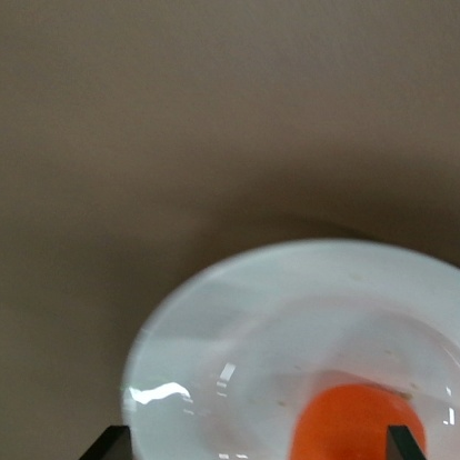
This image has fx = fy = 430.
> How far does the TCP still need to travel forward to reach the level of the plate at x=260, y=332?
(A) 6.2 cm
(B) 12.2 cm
A
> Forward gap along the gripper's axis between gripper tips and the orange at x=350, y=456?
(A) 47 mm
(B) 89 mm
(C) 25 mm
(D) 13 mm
A
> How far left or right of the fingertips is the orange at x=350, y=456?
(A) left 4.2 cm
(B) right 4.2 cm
B
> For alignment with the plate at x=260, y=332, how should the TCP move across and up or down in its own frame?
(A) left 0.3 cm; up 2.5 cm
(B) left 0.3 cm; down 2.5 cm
A
